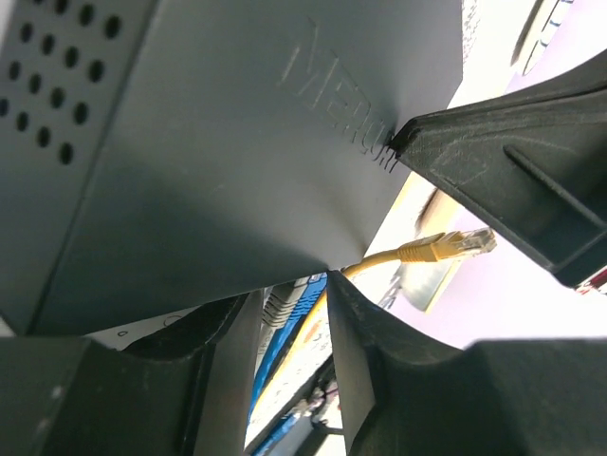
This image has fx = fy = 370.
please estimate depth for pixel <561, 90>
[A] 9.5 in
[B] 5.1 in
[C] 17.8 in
[B] 5.1 in
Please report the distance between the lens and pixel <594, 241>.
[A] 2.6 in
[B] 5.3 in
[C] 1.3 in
[B] 5.3 in
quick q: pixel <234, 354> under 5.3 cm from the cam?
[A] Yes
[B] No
[B] No
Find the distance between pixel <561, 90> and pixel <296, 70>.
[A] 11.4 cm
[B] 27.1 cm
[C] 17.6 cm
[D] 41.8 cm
[A] 11.4 cm
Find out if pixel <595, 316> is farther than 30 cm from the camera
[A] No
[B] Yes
[B] Yes
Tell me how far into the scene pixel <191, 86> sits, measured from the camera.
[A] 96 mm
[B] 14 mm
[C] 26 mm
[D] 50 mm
[D] 50 mm
